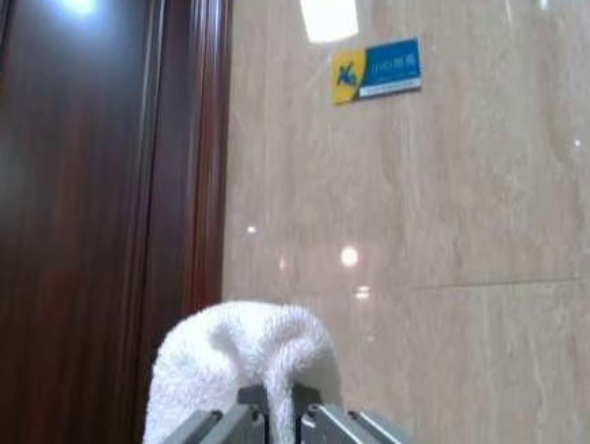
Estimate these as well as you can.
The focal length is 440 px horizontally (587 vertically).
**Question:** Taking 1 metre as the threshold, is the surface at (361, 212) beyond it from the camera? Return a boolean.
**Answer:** false

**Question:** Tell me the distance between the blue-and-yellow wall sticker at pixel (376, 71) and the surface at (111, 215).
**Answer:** Looks like 0.503 metres.

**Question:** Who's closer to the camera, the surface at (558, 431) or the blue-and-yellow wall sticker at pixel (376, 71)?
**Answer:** The surface at (558, 431), it seems.

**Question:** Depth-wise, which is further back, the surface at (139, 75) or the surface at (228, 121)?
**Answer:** It would be the surface at (139, 75).

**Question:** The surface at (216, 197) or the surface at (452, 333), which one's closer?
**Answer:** Closer: the surface at (452, 333)

